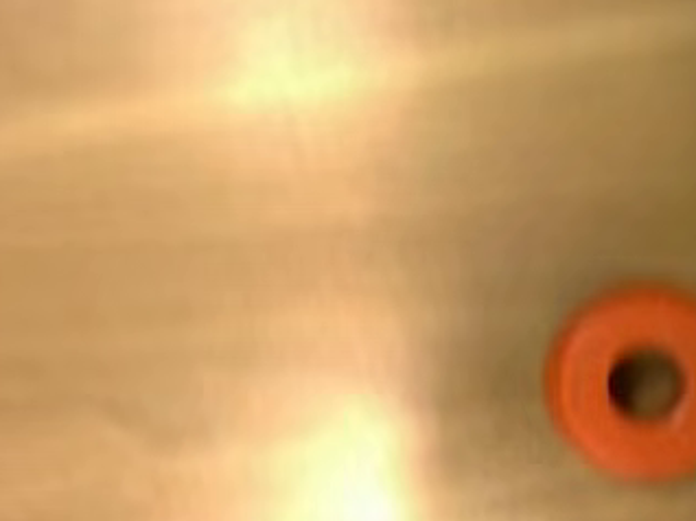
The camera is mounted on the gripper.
Taking depth into account, the spot at pixel (285, 255) and the spot at pixel (360, 441) are 0.05 metres apart.
Taking depth into account, the spot at pixel (51, 340) and the spot at pixel (381, 241) are 0.09 metres apart.
Taking depth into account, the spot at pixel (570, 320) and the spot at pixel (497, 128) are 0.05 metres apart.
Of the spot at pixel (570, 320) and the spot at pixel (51, 340), the more distant from the viewpoint is the spot at pixel (51, 340).
In camera coordinates, the spot at pixel (285, 255) has a depth of 0.21 metres.
The camera is separated from the spot at pixel (381, 241) by 0.21 metres.
